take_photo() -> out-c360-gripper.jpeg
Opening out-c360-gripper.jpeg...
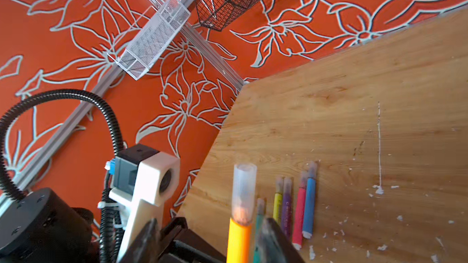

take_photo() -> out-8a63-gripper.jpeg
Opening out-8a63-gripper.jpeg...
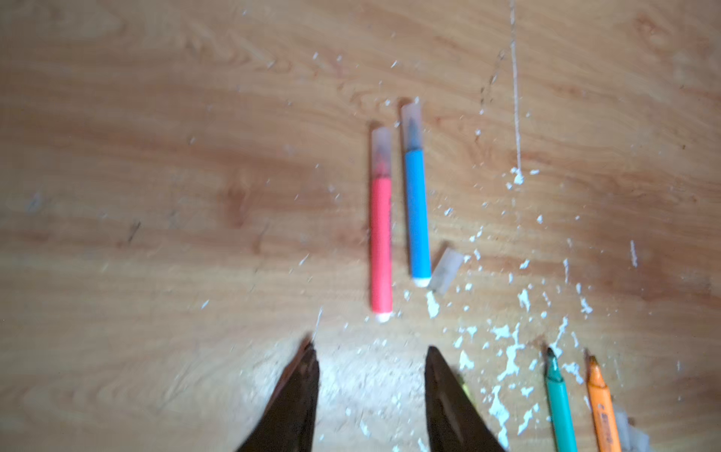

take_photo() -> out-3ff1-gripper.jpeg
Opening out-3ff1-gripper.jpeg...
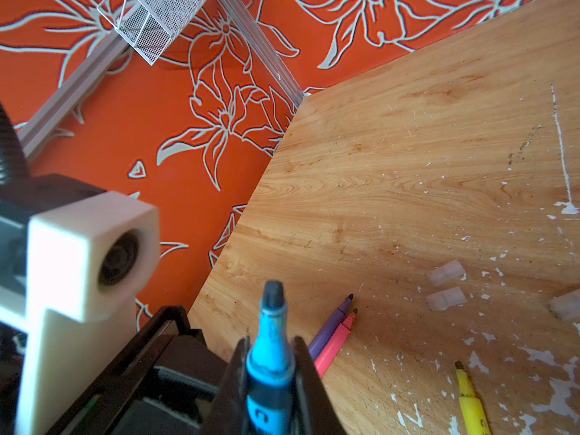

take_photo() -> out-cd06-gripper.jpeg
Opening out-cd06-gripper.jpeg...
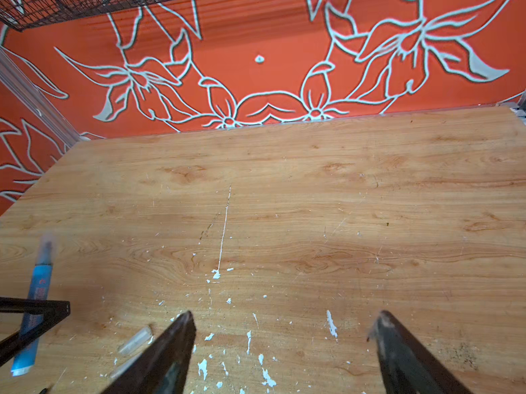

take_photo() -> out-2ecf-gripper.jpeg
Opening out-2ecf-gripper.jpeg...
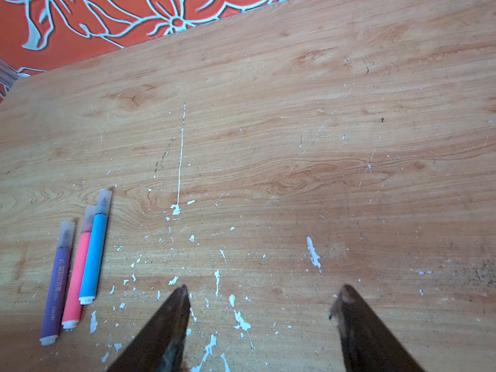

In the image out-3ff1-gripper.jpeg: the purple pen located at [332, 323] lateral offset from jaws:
Right by 8.3 centimeters.
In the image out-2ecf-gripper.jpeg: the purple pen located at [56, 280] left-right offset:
Left by 24.9 centimeters.
